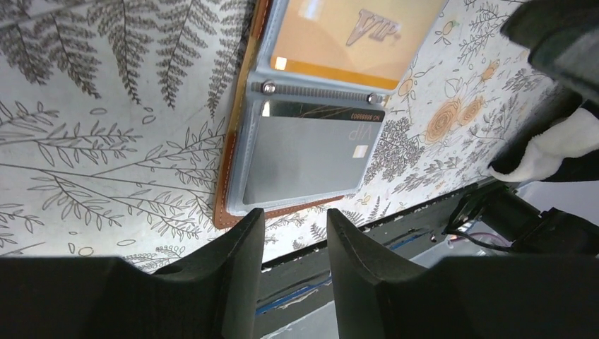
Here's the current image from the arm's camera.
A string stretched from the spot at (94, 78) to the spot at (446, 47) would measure 197 millimetres.
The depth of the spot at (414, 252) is 437 millimetres.
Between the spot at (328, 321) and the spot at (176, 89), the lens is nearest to the spot at (176, 89).
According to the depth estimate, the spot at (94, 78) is 101 millimetres from the camera.
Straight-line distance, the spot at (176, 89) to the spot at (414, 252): 410 millimetres.
